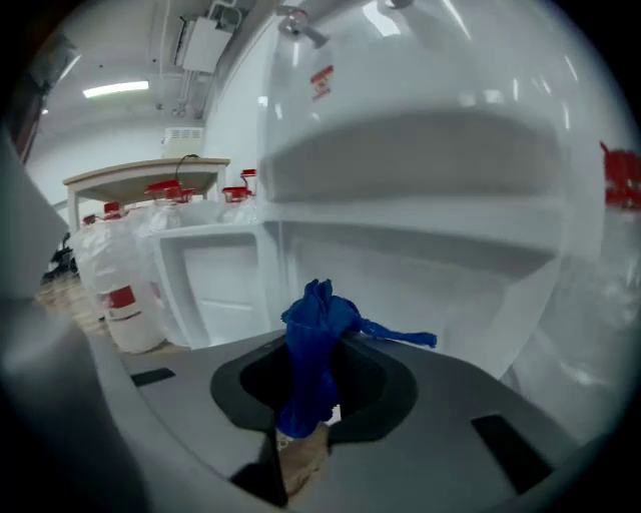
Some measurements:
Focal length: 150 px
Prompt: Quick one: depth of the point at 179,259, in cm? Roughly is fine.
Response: 27 cm

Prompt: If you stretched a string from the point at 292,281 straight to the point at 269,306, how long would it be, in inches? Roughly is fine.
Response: 3 in

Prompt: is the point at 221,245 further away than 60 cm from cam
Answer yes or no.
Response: no

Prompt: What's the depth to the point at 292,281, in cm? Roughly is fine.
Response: 25 cm

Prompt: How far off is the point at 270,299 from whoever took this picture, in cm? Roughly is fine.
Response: 26 cm

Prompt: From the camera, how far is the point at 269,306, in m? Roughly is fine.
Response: 0.27 m

